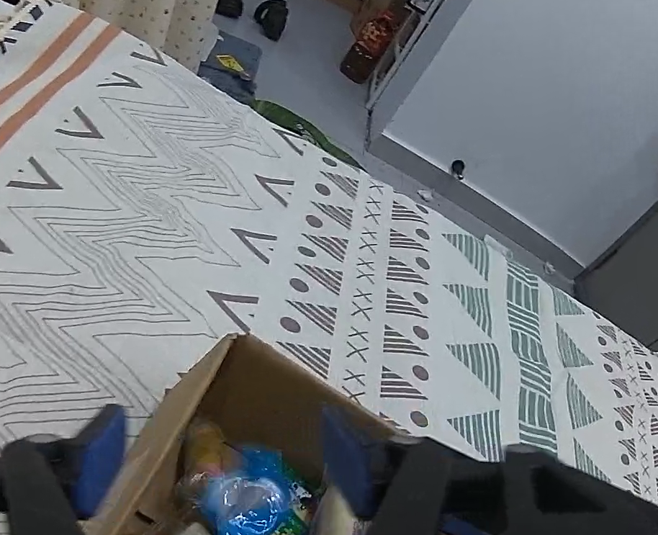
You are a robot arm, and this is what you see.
Input: At what distance from the camera does the point at column 50, row 106 appear in metres?
Output: ~0.448 m
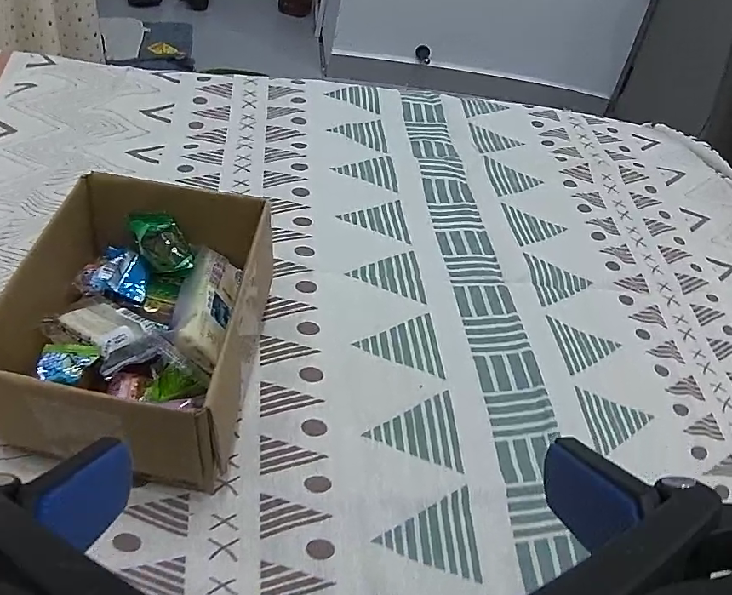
Input: At what distance from the camera does the point at column 683, row 460 appear in metres?
Output: ~0.479 m
